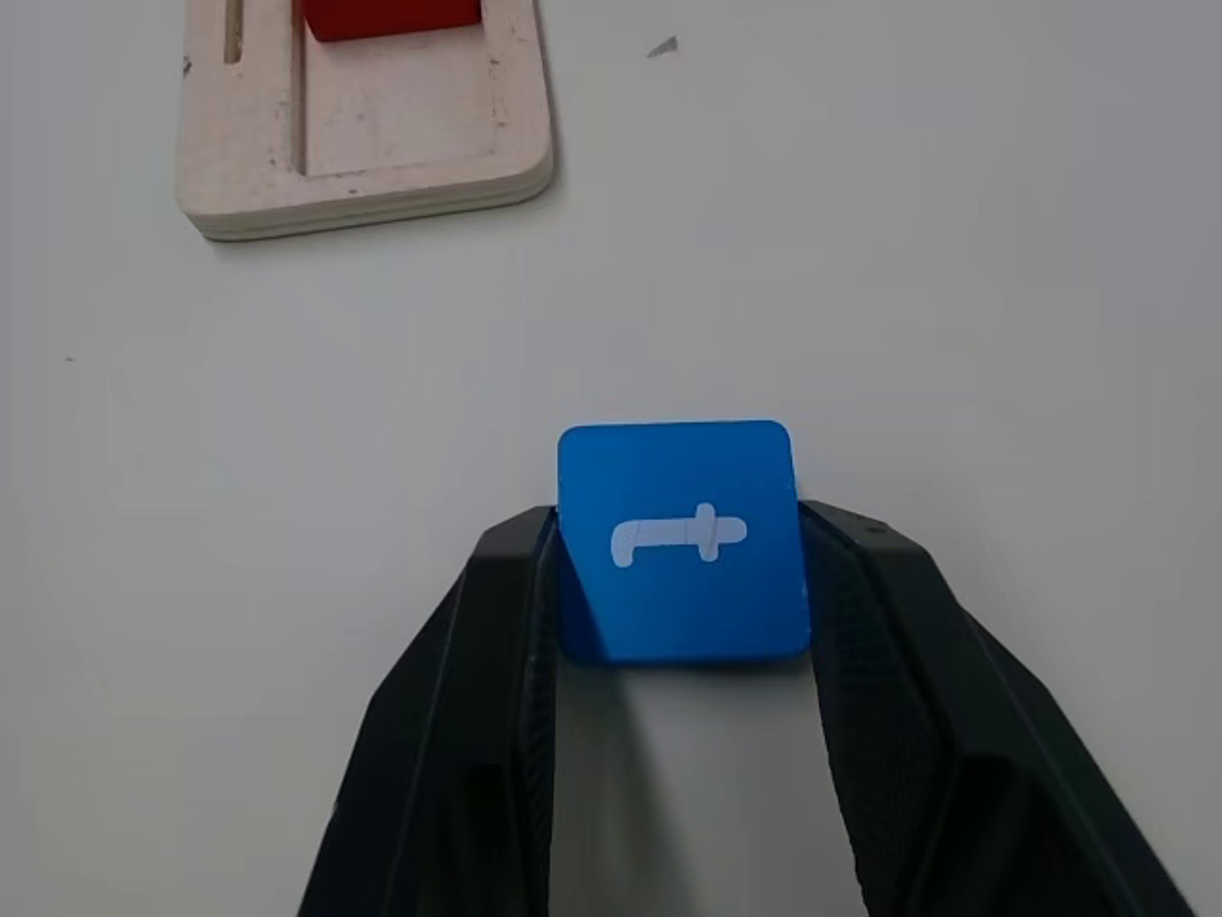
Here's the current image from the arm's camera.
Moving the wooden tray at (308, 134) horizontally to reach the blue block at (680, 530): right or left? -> Right.
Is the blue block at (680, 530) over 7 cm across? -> No.
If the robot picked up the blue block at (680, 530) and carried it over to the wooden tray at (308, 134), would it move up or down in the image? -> Up.
